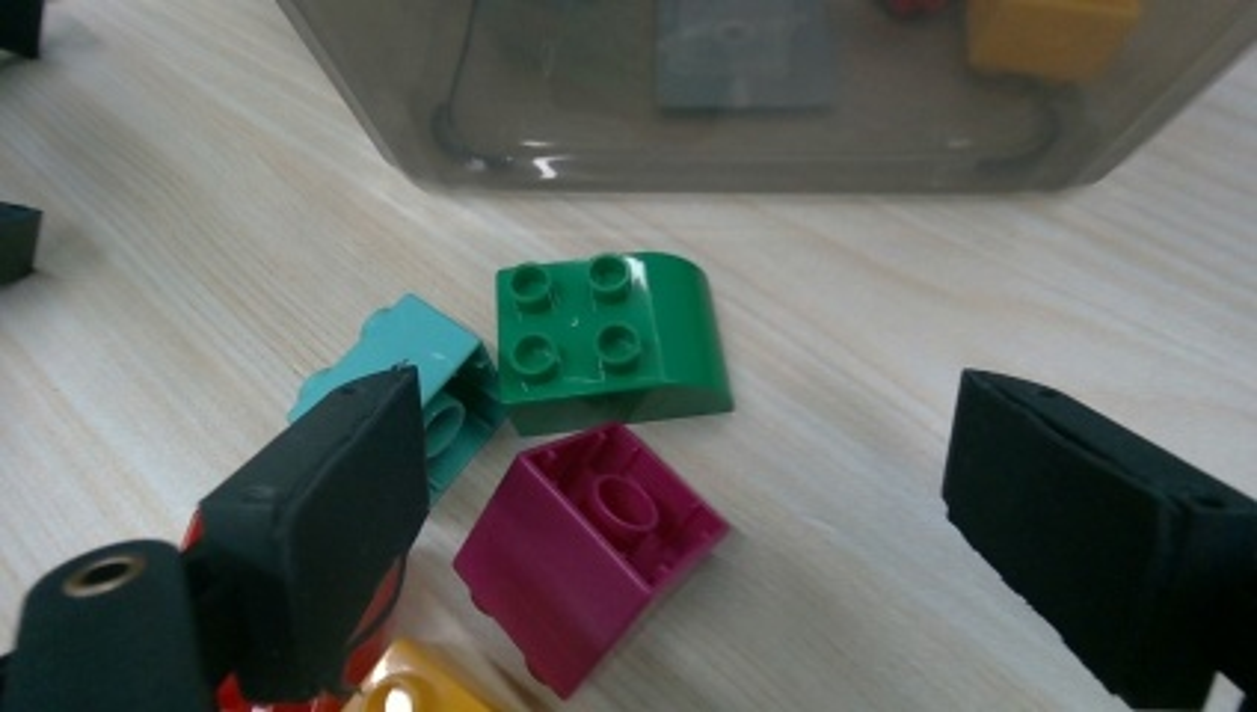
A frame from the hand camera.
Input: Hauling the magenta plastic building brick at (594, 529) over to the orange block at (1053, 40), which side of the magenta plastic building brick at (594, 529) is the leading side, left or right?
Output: right
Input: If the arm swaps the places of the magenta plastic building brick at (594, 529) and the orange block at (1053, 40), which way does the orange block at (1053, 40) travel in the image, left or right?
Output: left
